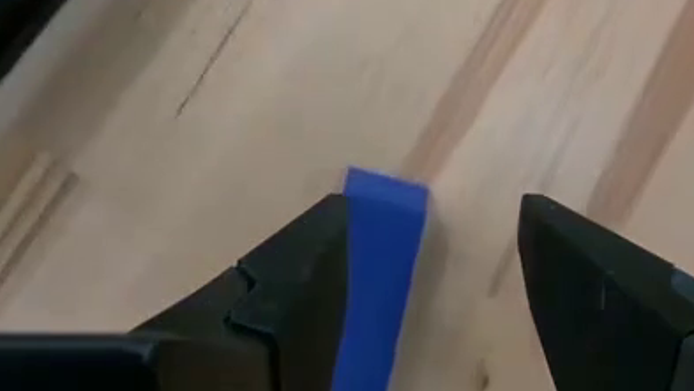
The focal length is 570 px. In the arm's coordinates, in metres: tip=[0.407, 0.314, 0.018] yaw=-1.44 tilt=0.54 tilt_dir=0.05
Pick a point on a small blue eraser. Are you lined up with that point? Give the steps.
Small blue eraser: at (384, 264)
Where the gripper would land: (433, 224)
Error right in the image ≈ -0.011 m
Error up in the image ≈ -0.009 m
Image right, in the arm's axes = (cos(yaw), sin(yaw)) = (cos(-1.44), sin(-1.44)) = (0.130, -0.991)
Image up, in the arm's axes = (-sin(yaw), cos(yaw)) = (0.991, 0.130)
Move = error right · image right + error up · image up = -0.011 · (0.130, -0.991) + (-0.009) · (0.991, 0.130) = (-0.010, 0.010) m
Target = tip + move = (0.407, 0.314) + (-0.010, 0.010) = (0.397, 0.324) m
Length of the move = √((-0.010)² + 0.010²) = 0.014 m
Lined up (within 0.02 m)? 0.014 < 0.02, so yes
